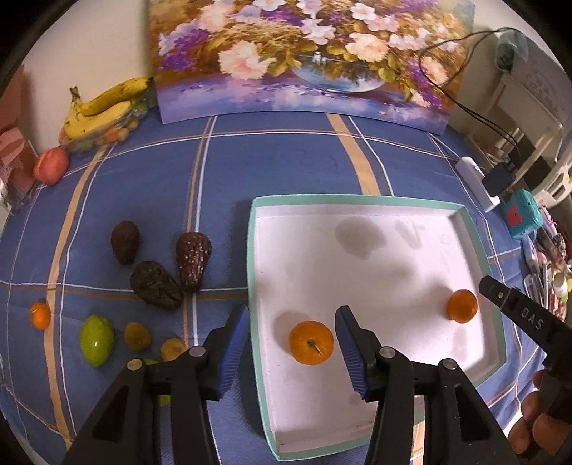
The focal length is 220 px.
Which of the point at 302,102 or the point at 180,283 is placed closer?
the point at 180,283

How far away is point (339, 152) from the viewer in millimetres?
276

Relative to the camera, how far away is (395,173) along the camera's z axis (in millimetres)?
273

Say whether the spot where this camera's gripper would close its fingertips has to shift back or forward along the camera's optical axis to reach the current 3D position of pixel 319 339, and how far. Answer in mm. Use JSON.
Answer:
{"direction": "forward", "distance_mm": 22}

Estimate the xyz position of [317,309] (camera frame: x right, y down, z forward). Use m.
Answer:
(0.025, 0.052, 0.190)

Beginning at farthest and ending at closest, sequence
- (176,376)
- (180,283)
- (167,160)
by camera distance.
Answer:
1. (167,160)
2. (180,283)
3. (176,376)

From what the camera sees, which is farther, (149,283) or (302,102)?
(302,102)

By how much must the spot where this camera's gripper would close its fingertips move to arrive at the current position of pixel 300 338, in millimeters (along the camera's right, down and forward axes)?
(8, 29, 24)

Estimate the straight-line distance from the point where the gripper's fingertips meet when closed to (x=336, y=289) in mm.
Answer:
82

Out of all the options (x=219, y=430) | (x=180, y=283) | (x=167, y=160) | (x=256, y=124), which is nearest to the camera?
(x=219, y=430)

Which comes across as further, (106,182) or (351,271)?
(106,182)

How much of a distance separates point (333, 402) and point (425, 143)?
45.7 centimetres

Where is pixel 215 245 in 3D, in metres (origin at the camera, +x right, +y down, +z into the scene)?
(-0.073, -0.006, 0.208)

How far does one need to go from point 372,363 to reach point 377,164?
279 mm

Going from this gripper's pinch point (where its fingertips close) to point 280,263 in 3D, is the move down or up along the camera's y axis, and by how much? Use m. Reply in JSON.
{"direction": "up", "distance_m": 0.023}

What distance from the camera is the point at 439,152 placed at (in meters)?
0.335

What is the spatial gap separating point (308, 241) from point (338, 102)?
27.8 centimetres

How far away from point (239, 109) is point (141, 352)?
1.209 ft

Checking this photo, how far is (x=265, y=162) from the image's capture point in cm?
25.6

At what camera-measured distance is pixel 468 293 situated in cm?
17.7

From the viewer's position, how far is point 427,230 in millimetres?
242

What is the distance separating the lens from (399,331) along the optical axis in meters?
0.186

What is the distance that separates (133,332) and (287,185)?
219mm

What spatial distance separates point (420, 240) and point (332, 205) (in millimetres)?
121

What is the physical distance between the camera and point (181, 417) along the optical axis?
4.4 centimetres

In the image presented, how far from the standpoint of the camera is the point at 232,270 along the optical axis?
200 millimetres

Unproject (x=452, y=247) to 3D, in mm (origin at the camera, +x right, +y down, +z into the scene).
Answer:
(221, -5, 237)
